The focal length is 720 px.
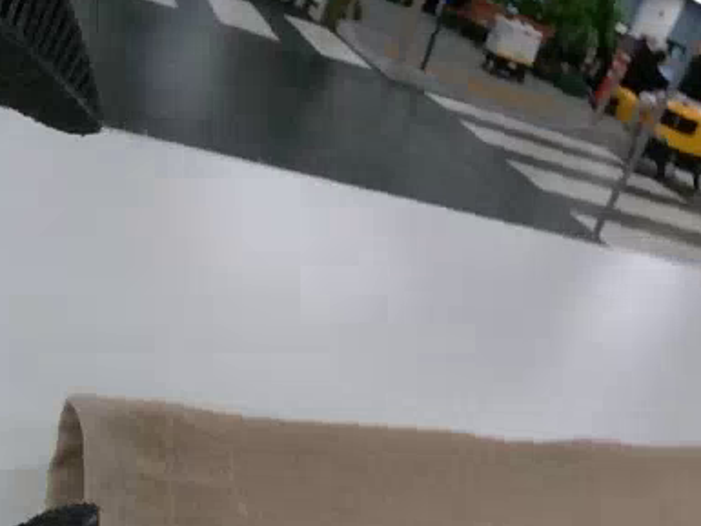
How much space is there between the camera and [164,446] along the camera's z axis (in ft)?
0.998

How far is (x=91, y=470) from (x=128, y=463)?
15 mm

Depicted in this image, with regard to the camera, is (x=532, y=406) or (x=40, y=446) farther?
(x=532, y=406)

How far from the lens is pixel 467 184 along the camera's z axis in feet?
14.342

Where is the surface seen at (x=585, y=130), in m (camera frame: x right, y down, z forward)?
(2.682, -1.510, 8.152)

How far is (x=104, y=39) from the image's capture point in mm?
4570

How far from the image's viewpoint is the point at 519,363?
54.0 centimetres

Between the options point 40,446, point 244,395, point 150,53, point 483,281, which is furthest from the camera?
point 150,53

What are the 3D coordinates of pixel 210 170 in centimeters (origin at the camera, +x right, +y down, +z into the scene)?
(-12.8, -8.4, 67.4)

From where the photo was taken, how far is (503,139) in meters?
6.088

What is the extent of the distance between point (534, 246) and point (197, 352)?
0.493 m

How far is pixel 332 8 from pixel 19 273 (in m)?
8.958

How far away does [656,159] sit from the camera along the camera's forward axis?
7.320m

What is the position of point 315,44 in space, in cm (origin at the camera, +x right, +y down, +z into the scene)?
(-32.7, -211.3, 714.4)

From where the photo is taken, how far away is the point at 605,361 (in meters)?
0.590

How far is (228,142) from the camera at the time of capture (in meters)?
3.524

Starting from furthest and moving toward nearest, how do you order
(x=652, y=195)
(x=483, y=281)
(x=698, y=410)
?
(x=652, y=195), (x=483, y=281), (x=698, y=410)

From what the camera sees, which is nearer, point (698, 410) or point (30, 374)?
point (30, 374)

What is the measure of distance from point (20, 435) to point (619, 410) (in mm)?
405

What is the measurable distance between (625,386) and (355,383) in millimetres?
251

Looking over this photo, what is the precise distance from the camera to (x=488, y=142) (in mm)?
5727

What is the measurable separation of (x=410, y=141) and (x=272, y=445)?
4.671 meters

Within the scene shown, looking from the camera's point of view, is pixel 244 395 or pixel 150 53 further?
pixel 150 53
